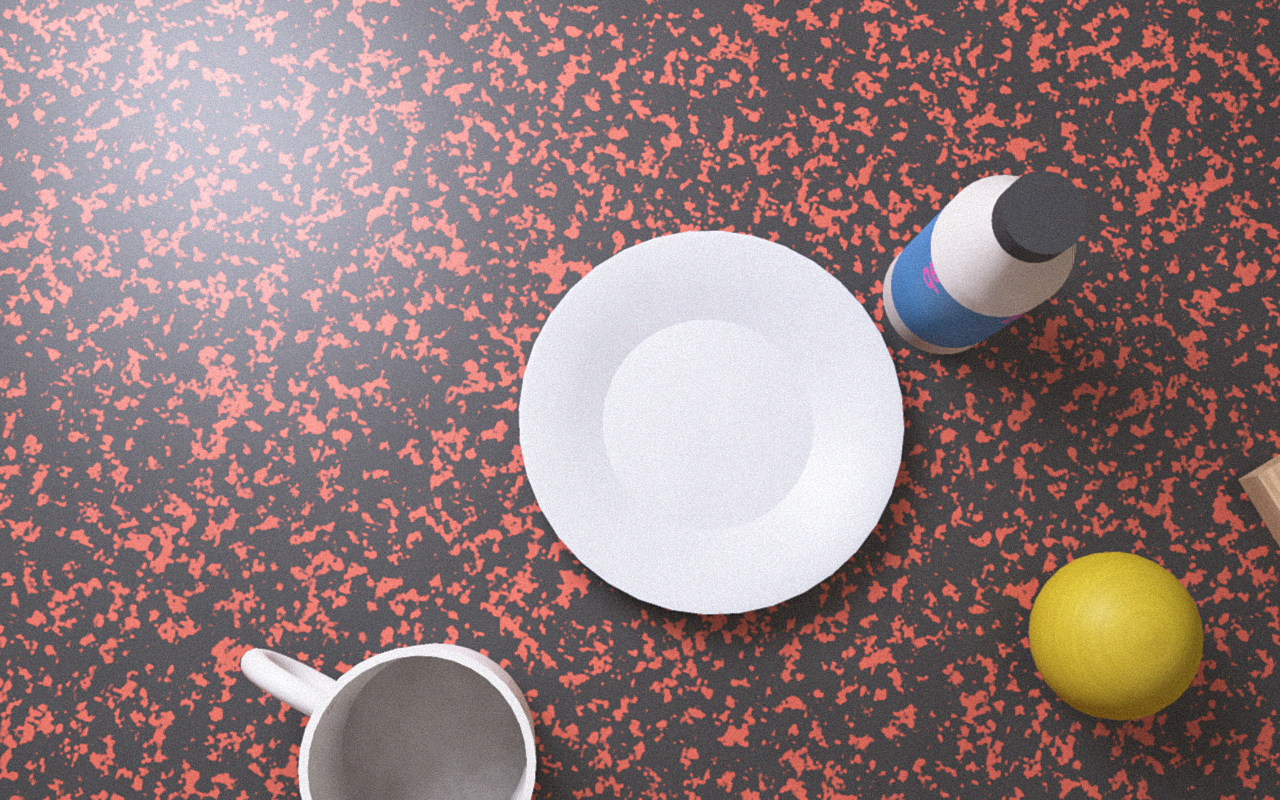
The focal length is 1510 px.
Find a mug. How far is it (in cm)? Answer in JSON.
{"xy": [407, 726], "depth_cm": 60.9}
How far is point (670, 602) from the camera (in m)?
0.608
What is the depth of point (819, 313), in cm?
63.6
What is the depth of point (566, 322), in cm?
62.4
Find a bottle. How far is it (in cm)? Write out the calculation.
Position in the image: (985, 260)
Edges: (940, 213), (1034, 307)
Size in pixels = √((1034 − 940)² + (307 − 213)²) = 133 px
Actual size ≈ 5.0 cm
Depth = focal length × actual size / size in pixels = 1510 × 5.0 / 133 = 56.8 cm
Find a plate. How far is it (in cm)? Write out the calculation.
Position in the image: (711, 422)
Edges: (529, 362), (893, 483)
Size in pixels = √((893 − 529)² + (483 − 362)²) = 384 px
Actual size ≈ 15.8 cm
Depth = focal length × actual size / size in pixels = 1510 × 15.8 / 384 = 62.1 cm
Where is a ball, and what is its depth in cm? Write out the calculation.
Position in the image: (1116, 636)
Edges: (1054, 574), (1178, 697)
Size in pixels = √((1178 − 1054)² + (697 − 574)²) = 175 px
Actual size ≈ 6.5 cm
Depth = focal length × actual size / size in pixels = 1510 × 6.5 / 175 = 56.1 cm
